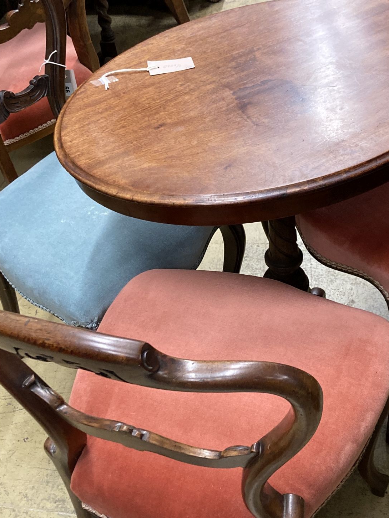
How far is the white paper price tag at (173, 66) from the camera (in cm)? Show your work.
Edge pixels: (146, 68), (194, 64)
Actual size ≈ 10.3 cm
Size in pixels = √((194 - 146)² + (68 - 64)²) = 48 px
Focal length ≈ 630 px
Depth = focal length × actual size / size in pixels = 630 × 10.3 / 48 = 135.2 cm
